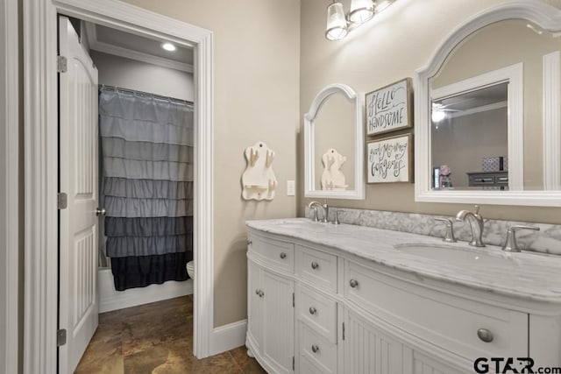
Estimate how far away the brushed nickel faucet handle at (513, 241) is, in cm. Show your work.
Edges: (507, 230), (540, 230)
True size ~ 12.4 cm
Apparent size = 540 - 507 = 33 px
Focal length ~ 260 px
Distance = focal length * true size / apparent size = 260 * 12.4 / 33 = 97.7 cm
